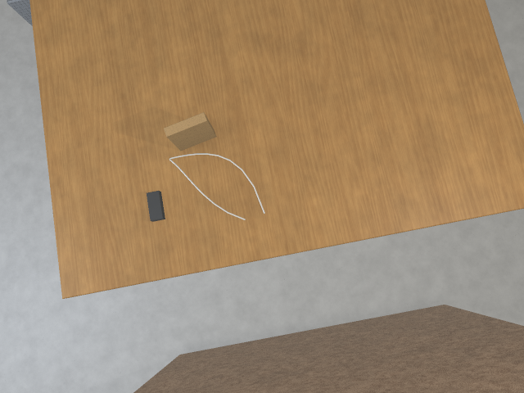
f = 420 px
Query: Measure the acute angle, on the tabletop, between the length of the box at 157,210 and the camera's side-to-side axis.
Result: roughly 79°
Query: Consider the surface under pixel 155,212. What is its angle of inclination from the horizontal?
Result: roughly 0°
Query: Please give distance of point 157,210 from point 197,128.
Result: roughly 21.2 centimetres
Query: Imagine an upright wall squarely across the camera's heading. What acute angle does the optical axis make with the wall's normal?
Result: roughly 80°
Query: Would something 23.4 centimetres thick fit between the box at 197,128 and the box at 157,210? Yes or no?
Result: no
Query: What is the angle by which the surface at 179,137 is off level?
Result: roughly 90°
